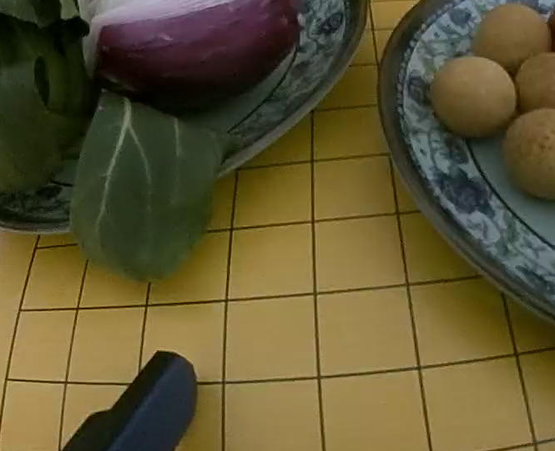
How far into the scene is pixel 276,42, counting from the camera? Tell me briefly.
5.3 inches.
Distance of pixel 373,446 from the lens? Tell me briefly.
About 4.1 inches.
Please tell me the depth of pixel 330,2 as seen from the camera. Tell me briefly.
Pixel 330,2 sits about 7.3 inches away.
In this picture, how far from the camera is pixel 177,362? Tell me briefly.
The camera is 4.3 inches from pixel 177,362.
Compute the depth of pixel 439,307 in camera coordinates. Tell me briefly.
4.7 inches.
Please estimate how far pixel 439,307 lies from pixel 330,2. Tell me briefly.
approx 5.0 inches
